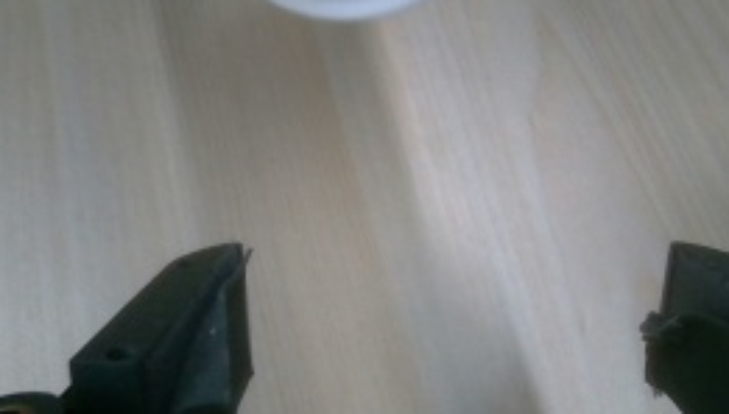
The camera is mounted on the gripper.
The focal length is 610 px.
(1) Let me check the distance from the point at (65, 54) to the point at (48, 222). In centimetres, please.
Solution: 5.5 centimetres
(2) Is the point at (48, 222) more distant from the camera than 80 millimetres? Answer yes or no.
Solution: Yes
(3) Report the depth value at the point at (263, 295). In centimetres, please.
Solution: 15.8 centimetres
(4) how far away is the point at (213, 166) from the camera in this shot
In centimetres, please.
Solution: 17.3 centimetres
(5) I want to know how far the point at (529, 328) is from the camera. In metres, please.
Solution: 0.151 metres
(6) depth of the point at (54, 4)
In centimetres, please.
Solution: 19.8 centimetres
